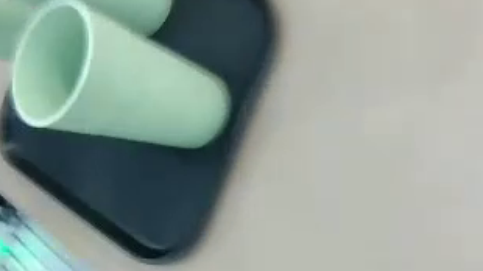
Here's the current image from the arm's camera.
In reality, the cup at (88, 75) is 0.074 m wide.
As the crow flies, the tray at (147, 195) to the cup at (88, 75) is 0.192 m.
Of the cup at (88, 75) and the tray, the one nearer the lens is the cup.
